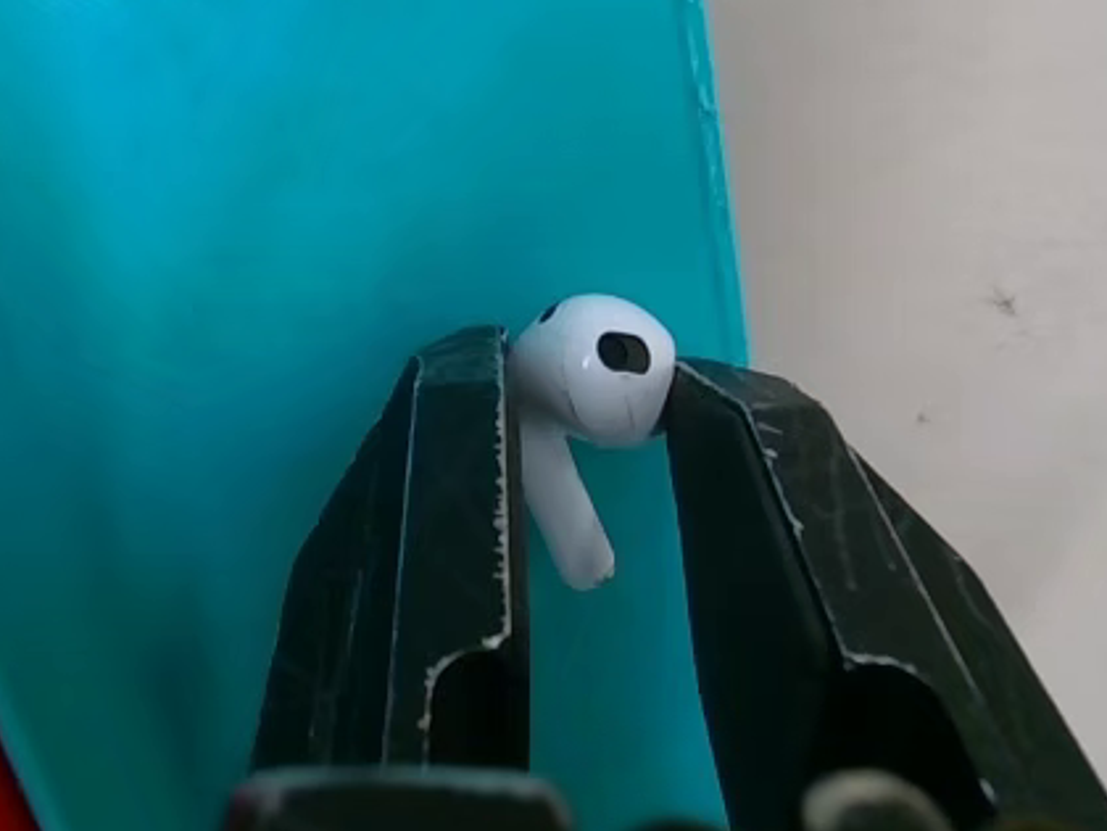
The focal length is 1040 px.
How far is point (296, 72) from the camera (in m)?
0.10
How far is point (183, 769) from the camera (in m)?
0.10
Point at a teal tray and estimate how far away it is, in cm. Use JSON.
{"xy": [185, 133], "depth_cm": 9.7}
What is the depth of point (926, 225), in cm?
12.9
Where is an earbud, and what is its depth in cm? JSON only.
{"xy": [586, 381], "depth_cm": 9.2}
